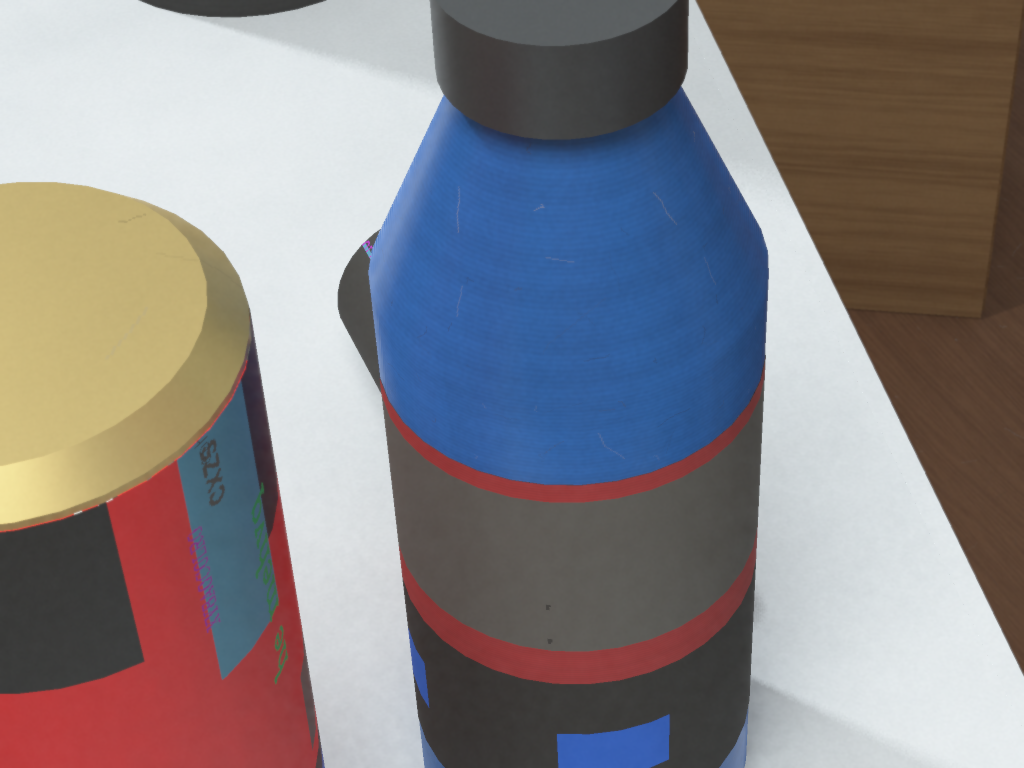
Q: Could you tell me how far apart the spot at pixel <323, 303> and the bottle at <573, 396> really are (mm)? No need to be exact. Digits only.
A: 174
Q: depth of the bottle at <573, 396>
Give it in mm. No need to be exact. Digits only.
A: 276
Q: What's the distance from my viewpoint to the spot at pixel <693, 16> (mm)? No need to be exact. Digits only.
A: 506
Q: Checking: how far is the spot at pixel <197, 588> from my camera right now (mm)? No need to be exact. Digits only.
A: 246
